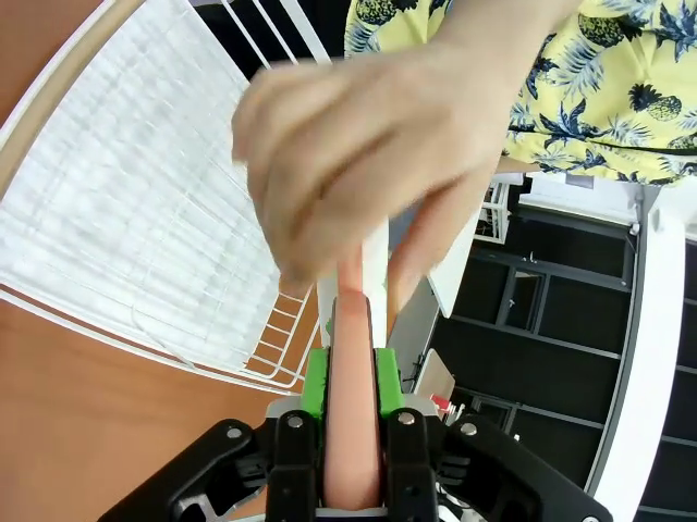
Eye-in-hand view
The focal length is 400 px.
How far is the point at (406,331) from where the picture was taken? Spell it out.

four hundred forty-three centimetres

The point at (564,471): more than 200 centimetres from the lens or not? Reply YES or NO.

YES

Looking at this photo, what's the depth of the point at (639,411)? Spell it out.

three hundred fifty-seven centimetres

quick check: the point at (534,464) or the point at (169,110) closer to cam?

the point at (534,464)

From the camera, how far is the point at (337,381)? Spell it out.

twelve centimetres

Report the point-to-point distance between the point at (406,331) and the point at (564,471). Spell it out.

two hundred seventy-six centimetres

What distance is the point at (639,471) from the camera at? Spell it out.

three hundred thirty-one centimetres

